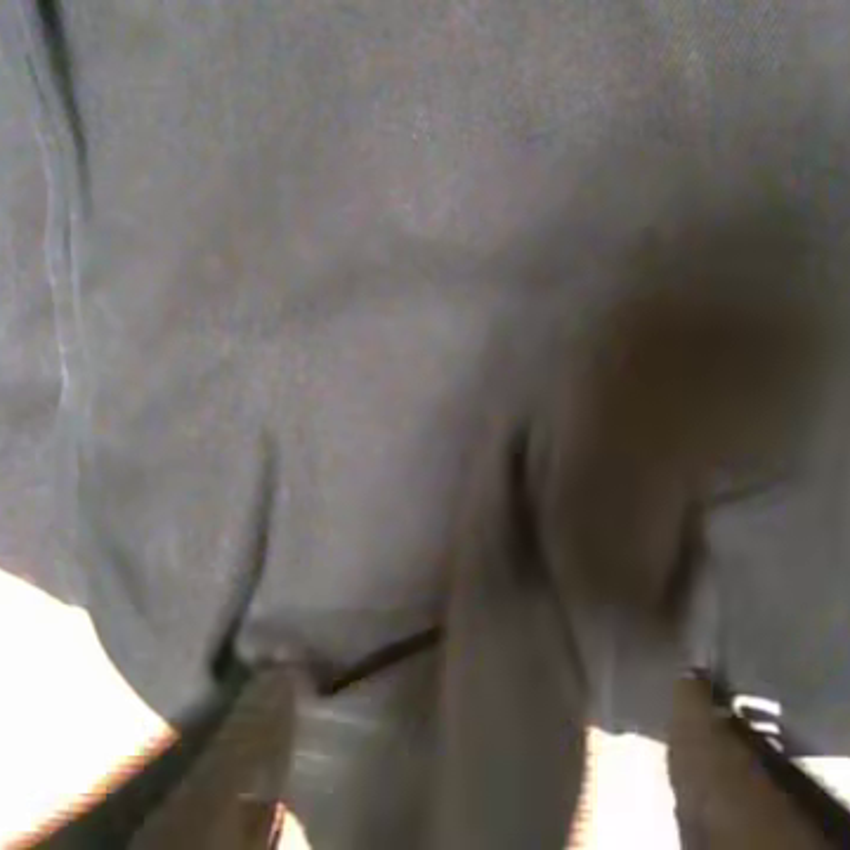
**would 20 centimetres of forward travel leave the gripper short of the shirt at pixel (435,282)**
No

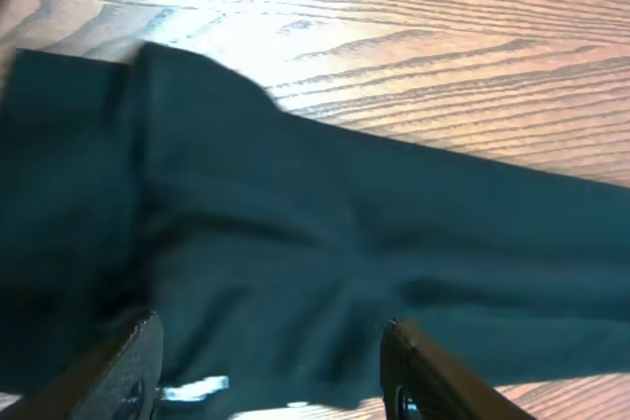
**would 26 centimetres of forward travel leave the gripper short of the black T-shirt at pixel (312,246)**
No

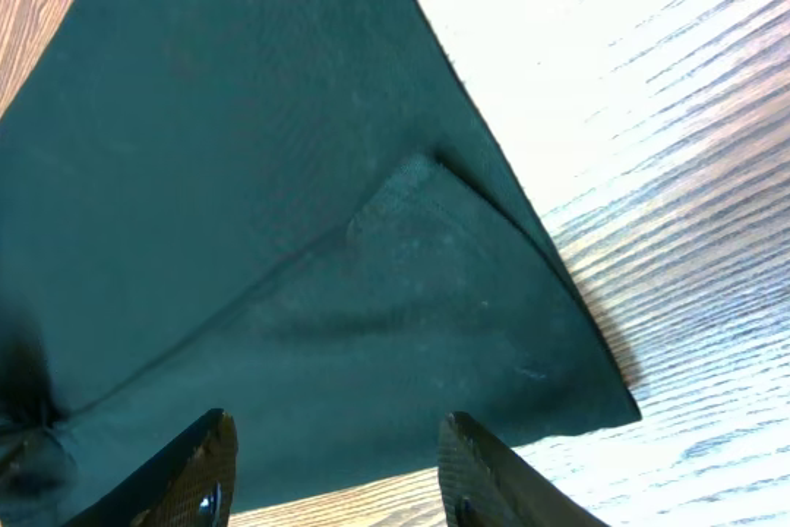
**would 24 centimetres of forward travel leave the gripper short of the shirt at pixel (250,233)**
No

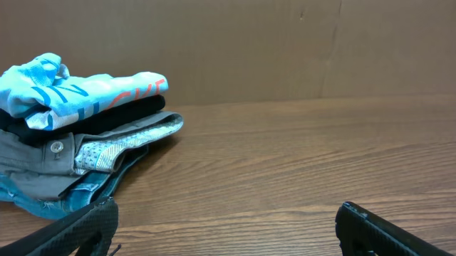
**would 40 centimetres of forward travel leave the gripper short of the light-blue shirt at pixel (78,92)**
No

